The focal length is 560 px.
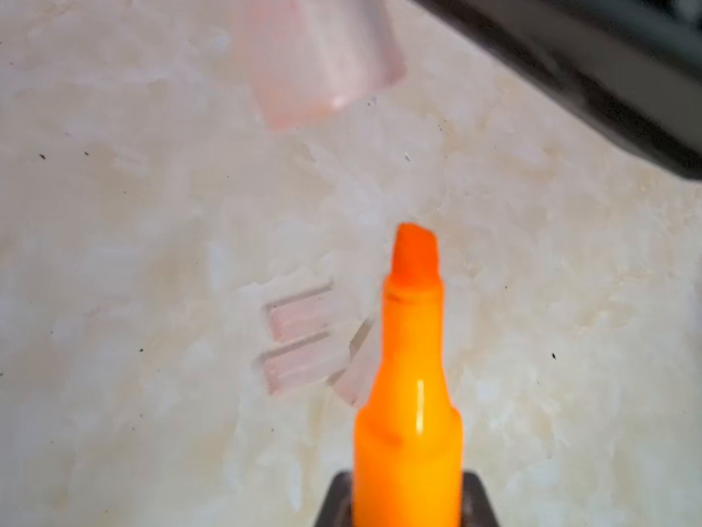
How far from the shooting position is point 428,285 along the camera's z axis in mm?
72

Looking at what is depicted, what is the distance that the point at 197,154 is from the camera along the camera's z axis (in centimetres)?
28.9

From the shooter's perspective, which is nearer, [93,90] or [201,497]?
[201,497]

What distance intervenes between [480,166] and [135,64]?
0.210m

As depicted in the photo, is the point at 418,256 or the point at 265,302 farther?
the point at 265,302

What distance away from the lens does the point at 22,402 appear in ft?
0.751

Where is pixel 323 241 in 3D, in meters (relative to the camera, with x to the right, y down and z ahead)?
(-0.014, -0.012, 0.295)

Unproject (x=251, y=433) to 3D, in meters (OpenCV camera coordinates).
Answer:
(-0.041, 0.065, 0.251)

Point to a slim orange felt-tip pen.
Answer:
(407, 370)

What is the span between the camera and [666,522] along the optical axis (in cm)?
30.6

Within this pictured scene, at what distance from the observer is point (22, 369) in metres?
0.232

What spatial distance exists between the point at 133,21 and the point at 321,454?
232 mm

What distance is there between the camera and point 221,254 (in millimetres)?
275

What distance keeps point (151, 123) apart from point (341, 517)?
25.2cm

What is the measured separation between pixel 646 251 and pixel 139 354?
32.7 centimetres

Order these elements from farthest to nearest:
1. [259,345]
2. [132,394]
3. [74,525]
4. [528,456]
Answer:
[528,456], [259,345], [132,394], [74,525]

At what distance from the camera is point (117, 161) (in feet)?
0.898

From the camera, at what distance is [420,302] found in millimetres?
72
